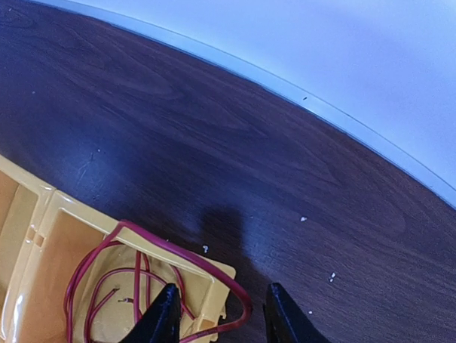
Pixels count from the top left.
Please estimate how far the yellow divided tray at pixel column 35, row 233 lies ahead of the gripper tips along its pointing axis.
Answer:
3.5 cm.
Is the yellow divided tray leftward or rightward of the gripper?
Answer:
Left.
